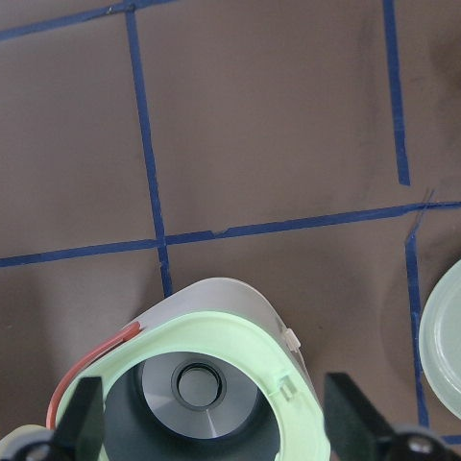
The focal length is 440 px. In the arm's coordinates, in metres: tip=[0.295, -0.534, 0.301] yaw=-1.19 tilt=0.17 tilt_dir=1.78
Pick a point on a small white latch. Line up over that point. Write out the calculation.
Small white latch: pixel (295, 341)
Spot straight below the gripper: (239, 267)
Error right in the picture ≈ 0.048 m
Error up in the picture ≈ -0.050 m
Picture right, in the arm's axes = (cos(yaw), sin(yaw)) = (cos(-1.19), sin(-1.19)) = (0.372, -0.928)
Picture up, in the arm's axes = (-sin(yaw), cos(yaw)) = (0.928, 0.372)
Move = error right × picture right + error up × picture up = 0.048 × (0.372, -0.928) + (-0.050) × (0.928, 0.372) = (-0.029, -0.063) m
Goal = tip + move = (0.295, -0.534) + (-0.029, -0.063) = (0.266, -0.597) m
Distance to move = √((-0.029)² + (-0.063)²) = 0.069 m
Lined up already (within 0.02 m)? 0.069 ≥ 0.02, so no
